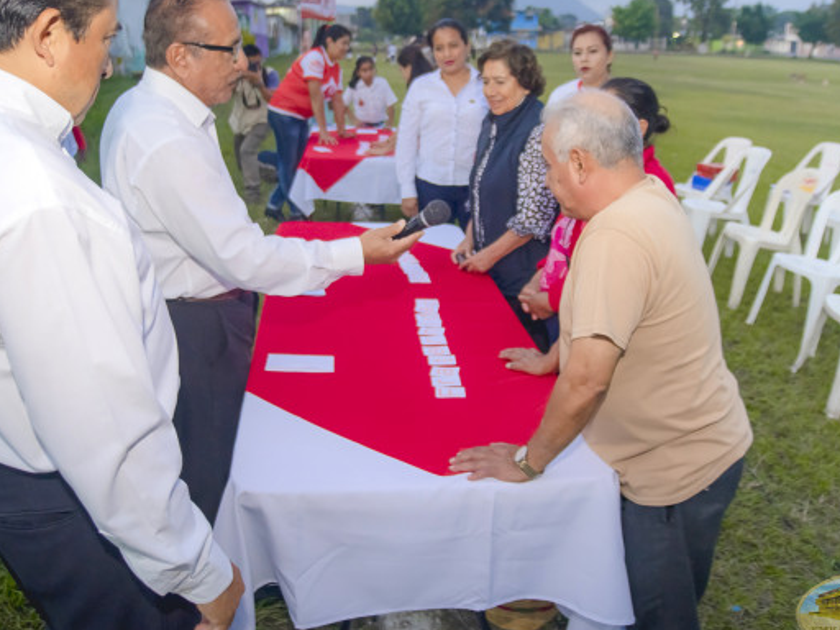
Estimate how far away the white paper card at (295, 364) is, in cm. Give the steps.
Opposite edges: (265, 362), (335, 365)
Physical size ~ 21.0 cm
Apparent size = sqrt((335 - 265)**2 + (365 - 362)**2) = 70 px
Focal length ~ 630 px
Depth = focal length * physical size / apparent size = 630 * 21.0 / 70 = 189.0 cm
